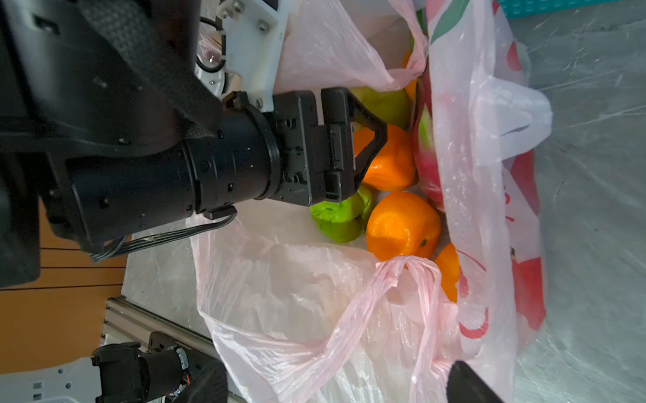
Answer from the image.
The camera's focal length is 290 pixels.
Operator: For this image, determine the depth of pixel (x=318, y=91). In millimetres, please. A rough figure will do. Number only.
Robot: 195
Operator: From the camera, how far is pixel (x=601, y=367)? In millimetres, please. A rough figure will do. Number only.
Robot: 212
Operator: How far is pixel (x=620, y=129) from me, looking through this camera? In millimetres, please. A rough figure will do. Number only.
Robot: 230
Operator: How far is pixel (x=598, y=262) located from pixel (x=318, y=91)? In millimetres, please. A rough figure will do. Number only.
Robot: 255
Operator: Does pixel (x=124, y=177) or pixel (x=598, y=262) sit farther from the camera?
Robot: pixel (x=598, y=262)
